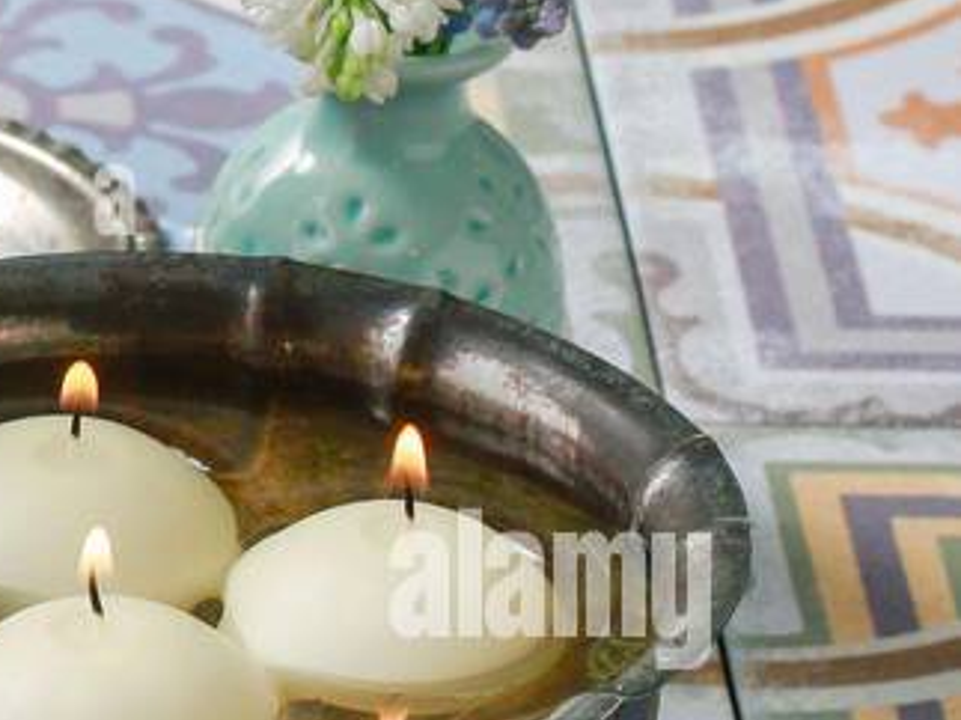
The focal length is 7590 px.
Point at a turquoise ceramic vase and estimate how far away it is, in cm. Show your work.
Position in the image: (397, 191)
Edges: (227, 165), (557, 227)
Span in the image = sqrt((557 - 227)^2 + (227 - 165)^2) = 336 px
True span ≈ 5.2 cm
Distance from the camera = focal length * true span / span in the image = 7590 * 5.2 / 336 = 117.5 cm
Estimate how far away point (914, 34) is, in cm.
138.2
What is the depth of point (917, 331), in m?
1.271
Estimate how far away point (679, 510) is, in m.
1.048
